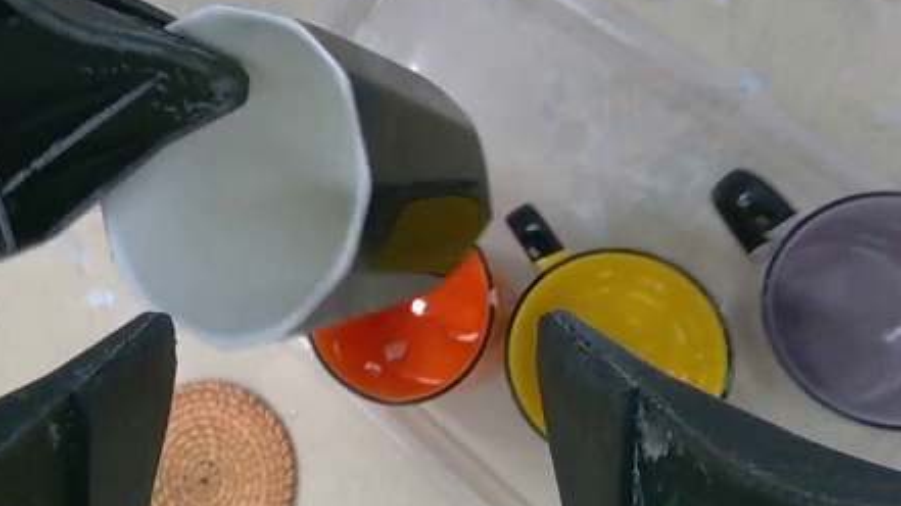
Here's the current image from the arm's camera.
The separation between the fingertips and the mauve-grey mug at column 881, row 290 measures 12.7in.
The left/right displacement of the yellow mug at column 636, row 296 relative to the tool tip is 4.6in to the right.
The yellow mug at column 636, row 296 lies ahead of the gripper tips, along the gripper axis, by 4.4in.
